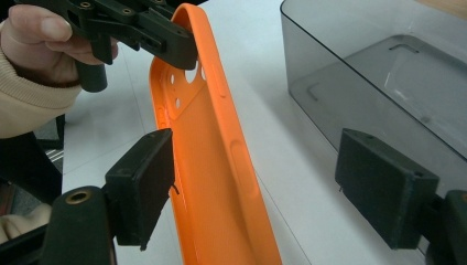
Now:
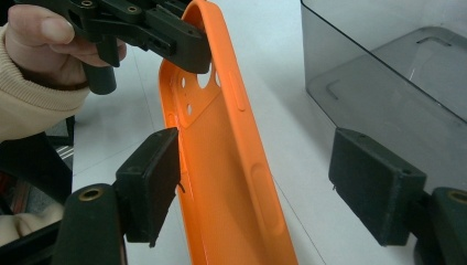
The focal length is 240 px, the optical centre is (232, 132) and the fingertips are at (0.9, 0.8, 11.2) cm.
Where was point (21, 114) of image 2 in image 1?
[12, 111]
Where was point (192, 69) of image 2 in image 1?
[180, 65]
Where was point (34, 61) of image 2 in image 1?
[29, 58]
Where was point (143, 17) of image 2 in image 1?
[136, 18]
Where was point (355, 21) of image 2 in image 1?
[332, 29]
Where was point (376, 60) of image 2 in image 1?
[348, 67]
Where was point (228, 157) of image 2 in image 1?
[214, 150]
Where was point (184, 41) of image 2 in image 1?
[173, 40]
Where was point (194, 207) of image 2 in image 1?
[185, 208]
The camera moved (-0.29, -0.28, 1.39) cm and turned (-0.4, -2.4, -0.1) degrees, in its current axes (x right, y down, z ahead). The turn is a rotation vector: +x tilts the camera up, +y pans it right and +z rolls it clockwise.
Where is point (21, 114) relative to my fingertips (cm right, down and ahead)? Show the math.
Same point in image 1: (12, 111)
Lens distortion: small
Without the rotation = (12, 111) rotated by (0.4, 2.4, 0.1) degrees = (30, 110)
Parallax in x = 30 − 21 = 9 px, too small to triangulate
Estimated depth ≈ 22.4 cm
Right of the camera ≈ -19.9 cm
Down from the camera ≈ -1.8 cm
From the fingertips = (right, down, depth) − fingertips = (-19.9, -1.8, 22.4) − (0.9, 0.8, 11.2) = (-20.8, -2.6, 11.2) cm
Between the fingers? no
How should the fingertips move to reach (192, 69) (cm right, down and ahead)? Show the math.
Same point in image 1: (180, 65)
Lens distortion: small
Without the rotation = (180, 65) rotated by (0.4, 2.4, 0.1) degrees = (190, 64)
Parallax in y = 64 − 69 = -5 px, too small to triangulate
Estimated depth ≈ 13.7 cm
Right of the camera = (x − centre x) × depth / focal length = (192 − 232) × 13.7 / 240 = -2.3 cm
Down from the camera = (y − centre y) × depth / focal length = (69 − 132) × 13.7 / 240 = -3.6 cm
From the fingertips = (right, down, depth) − fingertips = (-2.3, -3.6, 13.7) − (0.9, 0.8, 11.2) = (-3.2, -4.4, 2.5) cm
Between the fingers? no
